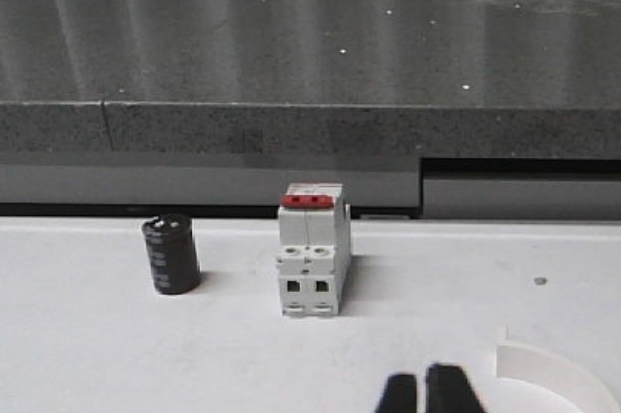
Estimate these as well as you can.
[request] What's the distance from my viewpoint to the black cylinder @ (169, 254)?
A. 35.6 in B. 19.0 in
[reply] B
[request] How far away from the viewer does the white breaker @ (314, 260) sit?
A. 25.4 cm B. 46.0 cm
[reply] B
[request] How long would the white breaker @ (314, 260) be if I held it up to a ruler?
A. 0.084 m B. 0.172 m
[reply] A
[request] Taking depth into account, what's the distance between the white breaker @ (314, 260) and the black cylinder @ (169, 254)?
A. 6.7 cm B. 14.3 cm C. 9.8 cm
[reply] C
